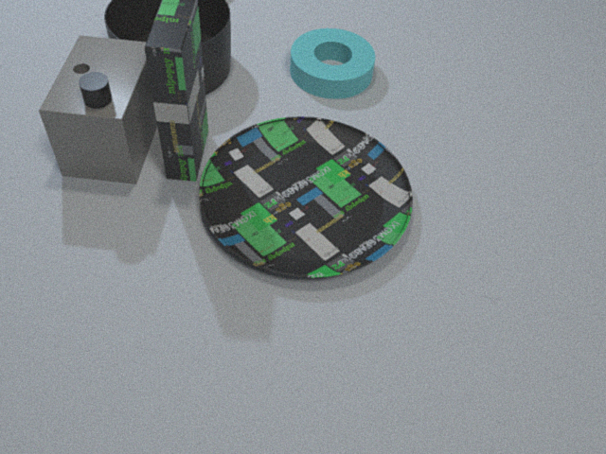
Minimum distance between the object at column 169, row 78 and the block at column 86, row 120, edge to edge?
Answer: 0.018 m
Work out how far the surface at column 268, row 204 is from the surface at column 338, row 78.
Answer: 0.132 m
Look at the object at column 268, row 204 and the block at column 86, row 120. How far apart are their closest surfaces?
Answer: 0.046 m
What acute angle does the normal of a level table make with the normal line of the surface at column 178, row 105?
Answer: 90°
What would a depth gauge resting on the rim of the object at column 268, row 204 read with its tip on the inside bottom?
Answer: 0.008 m
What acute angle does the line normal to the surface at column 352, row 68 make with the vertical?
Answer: 0°
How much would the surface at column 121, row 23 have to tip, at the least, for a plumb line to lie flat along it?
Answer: 2°
